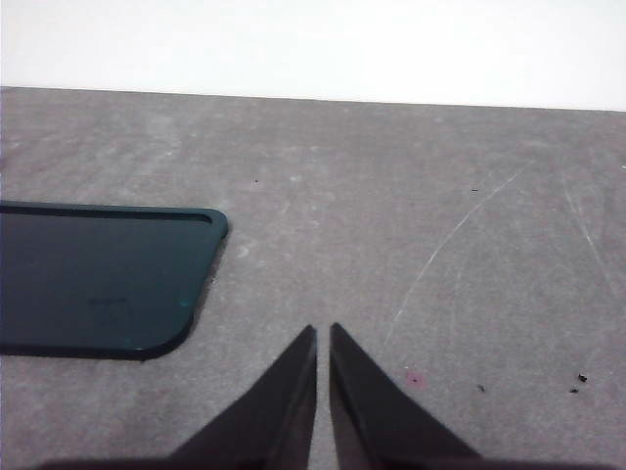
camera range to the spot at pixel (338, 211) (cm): 41
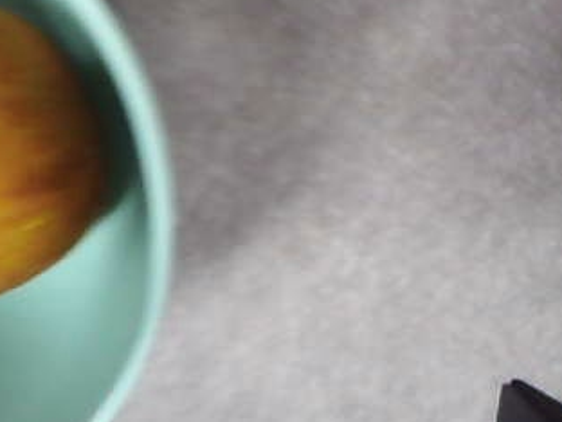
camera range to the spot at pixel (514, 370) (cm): 19
